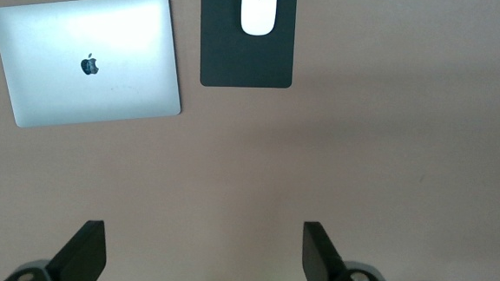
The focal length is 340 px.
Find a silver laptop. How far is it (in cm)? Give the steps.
Position in the image: (94, 60)
Endpoints: (4, 69), (173, 53)
Span in the image = √((173 − 4)² + (69 − 53)²) = 170 px
Real span ≈ 30.8 cm
Distance from the camera = focal length × real span / span in the image = 340 × 30.8 / 170 = 61.6 cm
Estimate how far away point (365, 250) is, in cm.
68.0
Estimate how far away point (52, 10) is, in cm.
57.5
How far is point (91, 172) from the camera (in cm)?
64.4
